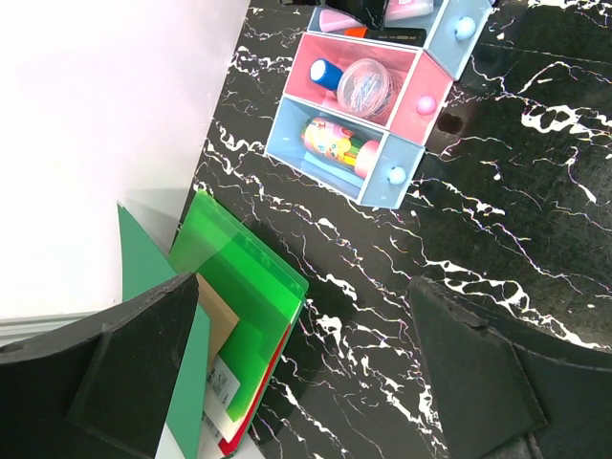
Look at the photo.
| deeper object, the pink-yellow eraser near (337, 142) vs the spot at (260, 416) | the spot at (260, 416) |
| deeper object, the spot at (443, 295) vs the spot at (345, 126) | the spot at (345, 126) |
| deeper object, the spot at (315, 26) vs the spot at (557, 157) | the spot at (315, 26) |
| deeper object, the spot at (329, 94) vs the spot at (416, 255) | the spot at (329, 94) |
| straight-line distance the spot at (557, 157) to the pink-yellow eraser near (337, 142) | 213 millimetres |
